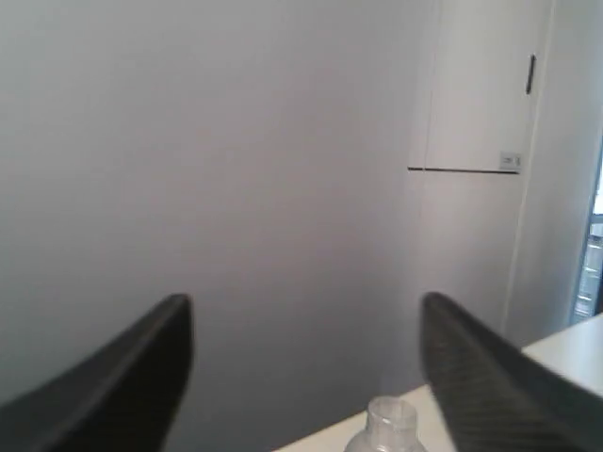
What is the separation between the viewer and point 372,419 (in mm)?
382

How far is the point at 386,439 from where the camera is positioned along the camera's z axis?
14.76 inches

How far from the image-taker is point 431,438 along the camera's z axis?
2.402ft

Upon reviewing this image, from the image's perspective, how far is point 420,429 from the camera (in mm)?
751

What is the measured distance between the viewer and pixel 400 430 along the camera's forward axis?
0.374 m

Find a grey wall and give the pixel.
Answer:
(236,169)
